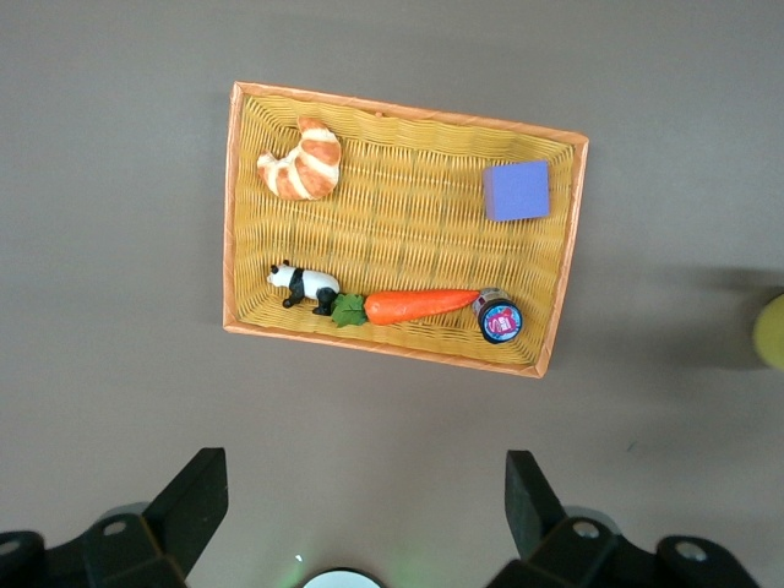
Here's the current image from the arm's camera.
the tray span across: 10.9 inches
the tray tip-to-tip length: 15.6 inches
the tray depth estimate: 23.6 inches
